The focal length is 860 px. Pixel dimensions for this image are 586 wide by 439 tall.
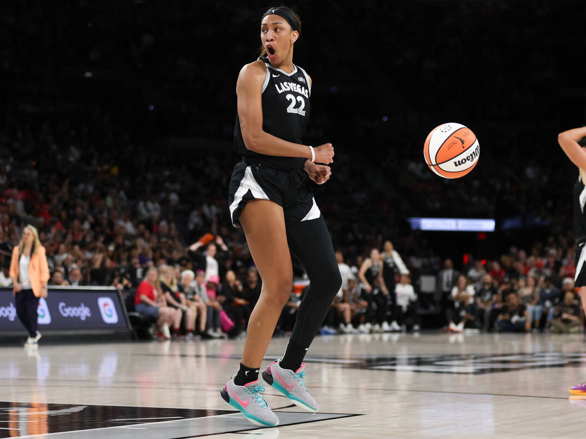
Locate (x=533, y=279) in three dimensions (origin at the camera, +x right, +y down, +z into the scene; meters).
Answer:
(5.78, 1.45, 20.62)

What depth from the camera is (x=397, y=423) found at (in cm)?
462

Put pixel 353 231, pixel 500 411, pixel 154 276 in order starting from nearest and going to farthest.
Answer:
1. pixel 500 411
2. pixel 154 276
3. pixel 353 231

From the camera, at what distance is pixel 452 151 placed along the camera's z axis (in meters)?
6.28

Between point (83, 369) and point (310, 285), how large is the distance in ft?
15.2

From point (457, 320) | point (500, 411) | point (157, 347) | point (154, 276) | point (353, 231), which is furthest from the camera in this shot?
point (353, 231)

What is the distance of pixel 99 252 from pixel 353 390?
11706mm

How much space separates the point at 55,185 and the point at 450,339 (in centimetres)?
1031

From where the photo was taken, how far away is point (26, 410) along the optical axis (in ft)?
17.1

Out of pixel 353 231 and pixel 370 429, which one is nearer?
pixel 370 429

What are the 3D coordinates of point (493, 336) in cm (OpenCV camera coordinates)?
(417, 243, 1784)

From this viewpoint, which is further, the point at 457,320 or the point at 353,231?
the point at 353,231

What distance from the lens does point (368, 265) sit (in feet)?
64.3

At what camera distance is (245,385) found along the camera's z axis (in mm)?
4657

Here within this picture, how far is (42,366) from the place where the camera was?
924 centimetres

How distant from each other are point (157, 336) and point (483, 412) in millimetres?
11720

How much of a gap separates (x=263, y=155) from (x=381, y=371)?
415 centimetres

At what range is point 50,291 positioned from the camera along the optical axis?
14621mm

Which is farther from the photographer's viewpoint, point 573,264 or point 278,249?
point 573,264

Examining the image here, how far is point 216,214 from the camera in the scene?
23.7 metres

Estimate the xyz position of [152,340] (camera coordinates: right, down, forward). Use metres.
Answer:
(-2.57, 2.22, 15.82)

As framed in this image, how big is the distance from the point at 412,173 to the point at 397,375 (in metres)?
22.4

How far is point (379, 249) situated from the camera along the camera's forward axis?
25.1 metres
